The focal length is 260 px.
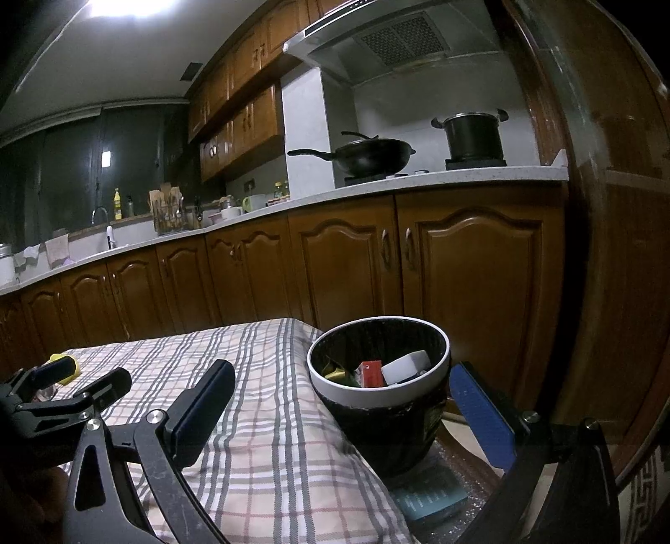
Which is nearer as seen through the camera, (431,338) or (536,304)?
(431,338)

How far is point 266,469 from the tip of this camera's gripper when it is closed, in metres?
0.161

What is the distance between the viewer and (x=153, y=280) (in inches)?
51.09

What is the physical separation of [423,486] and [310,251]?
814 mm

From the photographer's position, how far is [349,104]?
1.187 meters

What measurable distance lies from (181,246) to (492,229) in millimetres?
1659

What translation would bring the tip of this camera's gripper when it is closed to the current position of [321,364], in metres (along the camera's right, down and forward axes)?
(-0.029, 0.072, 0.228)

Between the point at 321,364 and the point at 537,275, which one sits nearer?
the point at 321,364

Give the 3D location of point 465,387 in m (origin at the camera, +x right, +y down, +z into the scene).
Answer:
(0.053, 0.042, 0.095)

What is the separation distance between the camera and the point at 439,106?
3.109ft

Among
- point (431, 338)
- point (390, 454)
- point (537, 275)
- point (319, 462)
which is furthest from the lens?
point (537, 275)

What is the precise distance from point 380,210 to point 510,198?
0.364 meters

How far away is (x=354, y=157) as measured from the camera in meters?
0.905

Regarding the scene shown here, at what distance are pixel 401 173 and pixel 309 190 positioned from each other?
47.7 centimetres

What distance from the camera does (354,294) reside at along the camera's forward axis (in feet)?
2.826

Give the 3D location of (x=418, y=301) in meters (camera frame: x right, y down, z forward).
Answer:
(0.222, 0.040, 0.718)

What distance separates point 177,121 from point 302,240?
2.189 m

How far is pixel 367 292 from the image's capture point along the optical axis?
2.702 ft

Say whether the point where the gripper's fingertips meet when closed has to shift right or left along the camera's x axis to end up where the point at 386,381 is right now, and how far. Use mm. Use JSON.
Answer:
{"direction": "right", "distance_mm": 62}

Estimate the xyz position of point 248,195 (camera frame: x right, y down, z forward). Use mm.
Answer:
(-807, -801, 2043)

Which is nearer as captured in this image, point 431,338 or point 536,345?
point 431,338

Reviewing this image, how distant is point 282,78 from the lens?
1163mm

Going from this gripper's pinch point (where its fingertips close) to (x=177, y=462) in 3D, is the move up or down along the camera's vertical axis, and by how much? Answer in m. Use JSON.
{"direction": "down", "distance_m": 0.020}

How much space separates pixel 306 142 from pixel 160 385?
1269mm

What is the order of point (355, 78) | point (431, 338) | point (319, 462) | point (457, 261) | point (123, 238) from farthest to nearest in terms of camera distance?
point (123, 238) > point (355, 78) > point (457, 261) > point (431, 338) > point (319, 462)

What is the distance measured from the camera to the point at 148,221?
157.9cm

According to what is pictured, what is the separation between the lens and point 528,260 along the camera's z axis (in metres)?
0.493
